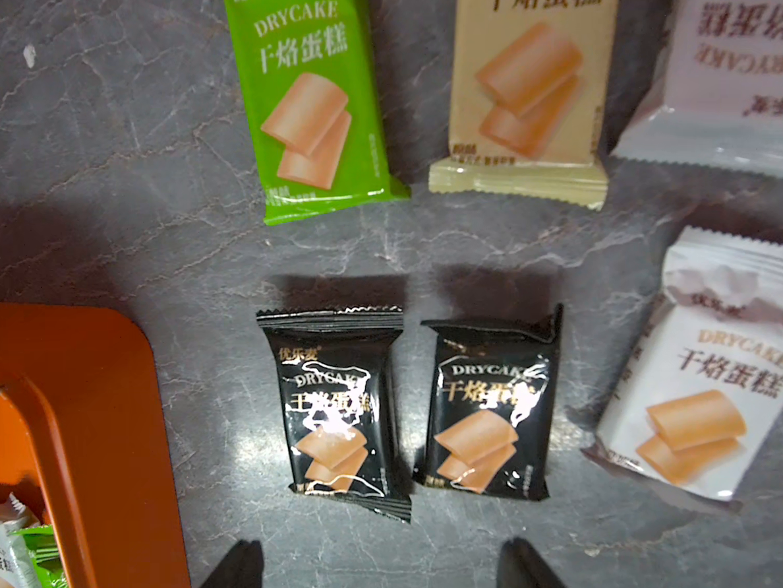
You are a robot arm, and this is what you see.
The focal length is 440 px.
Working leftmost-first in the camera view, which should be grasped before the other, the green packet at (296, 6) or the white packet at (753, 303)? The green packet.
If the arm picks up objects in order from the left of the image to the right, which does it grab first, the white packet at (753, 303) or the green packet at (296, 6)? The green packet.
